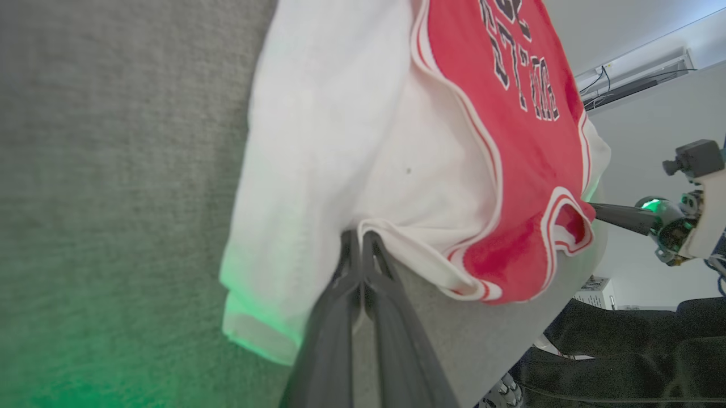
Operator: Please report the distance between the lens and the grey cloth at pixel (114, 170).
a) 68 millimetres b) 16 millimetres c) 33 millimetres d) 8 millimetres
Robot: a
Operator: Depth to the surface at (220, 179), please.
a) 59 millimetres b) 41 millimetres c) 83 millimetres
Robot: c
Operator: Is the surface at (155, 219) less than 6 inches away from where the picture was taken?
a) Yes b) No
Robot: a
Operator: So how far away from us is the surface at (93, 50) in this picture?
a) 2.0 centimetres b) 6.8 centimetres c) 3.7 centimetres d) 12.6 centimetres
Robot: b
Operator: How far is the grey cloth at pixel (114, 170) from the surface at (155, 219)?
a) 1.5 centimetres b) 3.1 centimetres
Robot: a
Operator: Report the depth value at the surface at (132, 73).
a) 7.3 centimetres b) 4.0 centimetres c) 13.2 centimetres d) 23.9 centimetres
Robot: a
